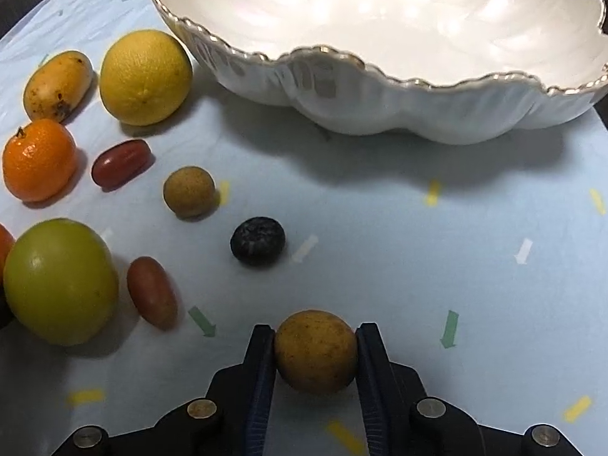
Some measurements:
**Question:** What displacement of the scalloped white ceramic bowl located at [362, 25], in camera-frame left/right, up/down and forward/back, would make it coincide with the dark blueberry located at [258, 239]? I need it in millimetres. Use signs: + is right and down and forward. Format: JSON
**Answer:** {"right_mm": -56, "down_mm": 151, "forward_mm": -98}

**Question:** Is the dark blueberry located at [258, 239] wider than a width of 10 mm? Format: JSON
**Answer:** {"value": true}

